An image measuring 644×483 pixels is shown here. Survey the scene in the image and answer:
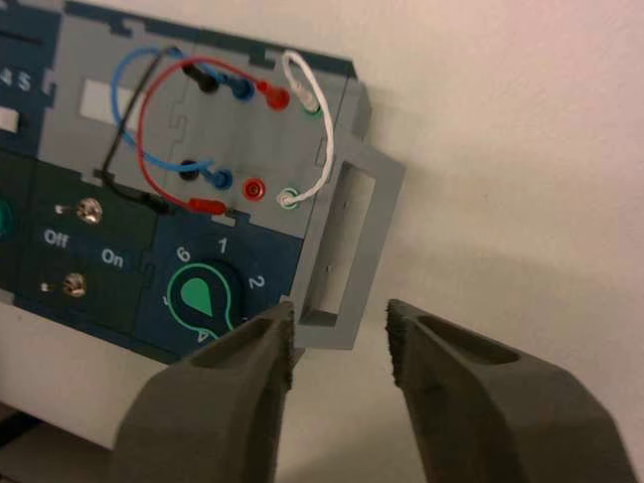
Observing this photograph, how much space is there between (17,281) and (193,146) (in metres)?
0.172

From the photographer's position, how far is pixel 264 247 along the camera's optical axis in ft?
0.892

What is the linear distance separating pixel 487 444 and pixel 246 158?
8.90 inches

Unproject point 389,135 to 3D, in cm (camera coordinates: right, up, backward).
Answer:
(5.3, 8.3, -33.5)

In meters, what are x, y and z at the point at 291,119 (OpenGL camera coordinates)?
(-0.019, 0.075, -0.262)

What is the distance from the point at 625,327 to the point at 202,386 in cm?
34.3

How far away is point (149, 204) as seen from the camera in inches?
11.12

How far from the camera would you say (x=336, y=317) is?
0.878 ft

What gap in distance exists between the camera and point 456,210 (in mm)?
331

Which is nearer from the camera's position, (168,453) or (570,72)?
(168,453)

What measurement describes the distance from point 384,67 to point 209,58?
0.450 ft

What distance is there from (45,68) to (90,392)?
11.59 inches

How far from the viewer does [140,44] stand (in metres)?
0.276

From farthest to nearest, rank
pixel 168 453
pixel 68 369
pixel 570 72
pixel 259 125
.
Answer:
1. pixel 68 369
2. pixel 570 72
3. pixel 259 125
4. pixel 168 453

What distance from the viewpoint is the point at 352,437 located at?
1.197ft

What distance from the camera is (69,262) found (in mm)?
301

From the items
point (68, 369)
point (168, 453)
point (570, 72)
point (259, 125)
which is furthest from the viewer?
point (68, 369)

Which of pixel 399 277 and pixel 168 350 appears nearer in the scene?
pixel 168 350

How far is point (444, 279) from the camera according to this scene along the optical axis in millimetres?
337

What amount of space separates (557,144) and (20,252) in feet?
1.314

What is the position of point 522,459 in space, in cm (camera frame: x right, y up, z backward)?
(3.2, -3.5, -6.9)

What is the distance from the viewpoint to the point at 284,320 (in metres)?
0.120

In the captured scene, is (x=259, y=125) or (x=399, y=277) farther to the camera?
(x=399, y=277)
